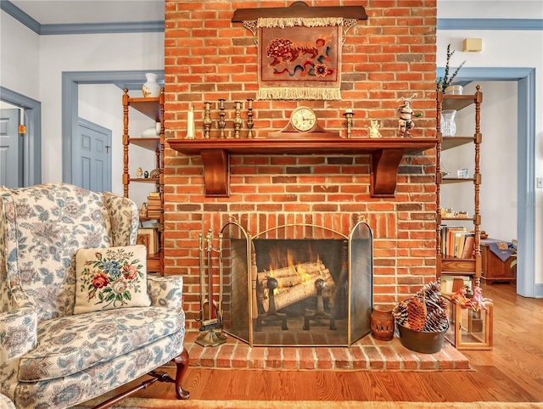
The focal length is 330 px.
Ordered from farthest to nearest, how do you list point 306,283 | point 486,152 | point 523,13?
point 486,152 → point 523,13 → point 306,283

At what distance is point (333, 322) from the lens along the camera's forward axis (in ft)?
6.98

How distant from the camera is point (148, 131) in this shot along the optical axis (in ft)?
8.84

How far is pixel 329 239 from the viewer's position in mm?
2143

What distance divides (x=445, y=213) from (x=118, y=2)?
331 centimetres

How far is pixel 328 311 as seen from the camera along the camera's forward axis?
2133 millimetres

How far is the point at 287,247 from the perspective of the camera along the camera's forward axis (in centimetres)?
215

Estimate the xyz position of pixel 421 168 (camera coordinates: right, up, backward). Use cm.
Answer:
(107, 26, -235)

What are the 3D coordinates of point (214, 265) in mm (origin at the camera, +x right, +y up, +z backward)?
(-408, -432, -2355)

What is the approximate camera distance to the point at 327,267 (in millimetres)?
2135

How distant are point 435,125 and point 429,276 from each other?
3.51ft

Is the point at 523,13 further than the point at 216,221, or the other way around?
the point at 523,13

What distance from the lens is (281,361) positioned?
1.93 meters

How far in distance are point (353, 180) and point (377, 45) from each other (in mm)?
962

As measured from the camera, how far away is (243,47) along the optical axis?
236 centimetres

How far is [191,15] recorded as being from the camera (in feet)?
7.70

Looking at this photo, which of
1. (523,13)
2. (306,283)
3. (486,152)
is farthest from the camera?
(486,152)

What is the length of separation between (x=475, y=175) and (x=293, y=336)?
1.86m

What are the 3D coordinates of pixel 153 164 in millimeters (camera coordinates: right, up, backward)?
(-1868, 636, -5223)

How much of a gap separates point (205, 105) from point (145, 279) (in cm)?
121

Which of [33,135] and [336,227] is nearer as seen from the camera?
[336,227]

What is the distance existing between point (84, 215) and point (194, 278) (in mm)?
856

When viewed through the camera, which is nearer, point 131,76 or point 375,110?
point 375,110
